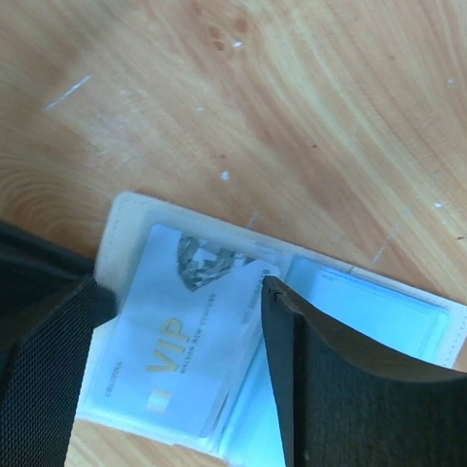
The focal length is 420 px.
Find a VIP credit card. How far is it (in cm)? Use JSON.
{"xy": [177, 352], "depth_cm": 17.5}
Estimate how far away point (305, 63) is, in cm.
16.3
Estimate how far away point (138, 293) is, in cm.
16.9
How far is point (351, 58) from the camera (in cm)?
16.3
